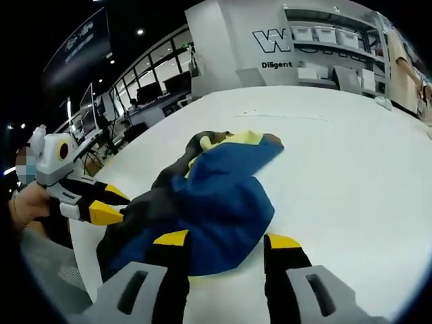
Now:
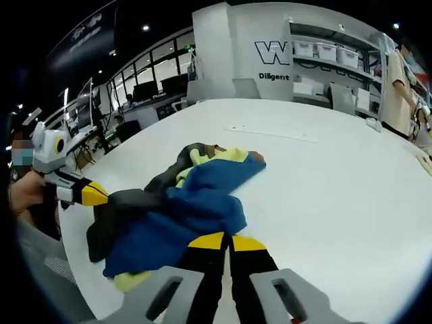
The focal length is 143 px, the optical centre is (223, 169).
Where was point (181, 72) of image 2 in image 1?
[183, 70]
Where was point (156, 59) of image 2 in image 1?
[155, 61]
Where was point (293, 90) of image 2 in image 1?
[298, 76]
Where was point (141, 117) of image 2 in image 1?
[148, 118]
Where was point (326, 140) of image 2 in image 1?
[340, 118]
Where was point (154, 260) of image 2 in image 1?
hidden
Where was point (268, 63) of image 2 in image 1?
[269, 52]
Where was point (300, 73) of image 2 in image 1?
[303, 58]
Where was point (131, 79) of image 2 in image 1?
[134, 84]
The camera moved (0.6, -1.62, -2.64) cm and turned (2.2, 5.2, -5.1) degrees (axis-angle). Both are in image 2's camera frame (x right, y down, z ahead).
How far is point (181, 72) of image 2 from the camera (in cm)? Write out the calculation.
In image 1: (183, 70)
Lens distortion: too large to triangulate
Depth ≈ 288.7 cm
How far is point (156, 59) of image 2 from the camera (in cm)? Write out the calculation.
In image 1: (155, 61)
Lens distortion: too large to triangulate
Depth ≈ 285.2 cm
